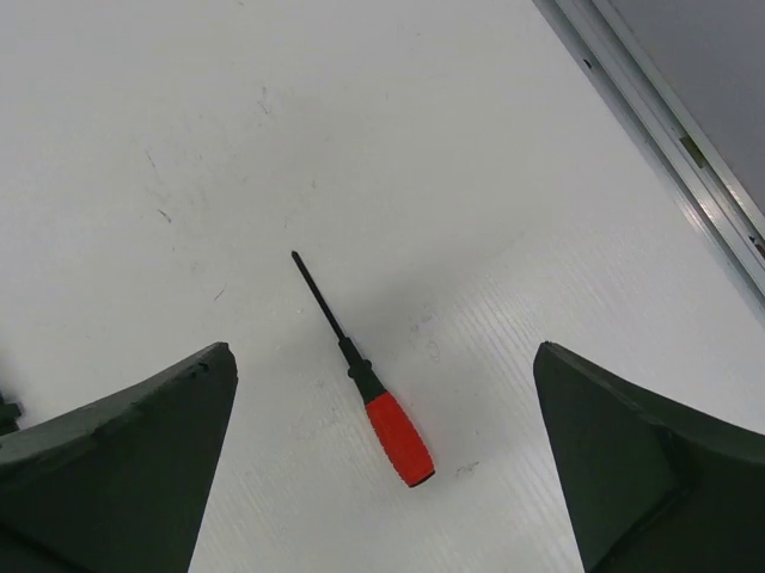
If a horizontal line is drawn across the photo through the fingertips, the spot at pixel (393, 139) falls above it.
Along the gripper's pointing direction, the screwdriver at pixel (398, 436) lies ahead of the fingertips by 0.05 m.
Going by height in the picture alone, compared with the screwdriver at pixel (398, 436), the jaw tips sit higher.
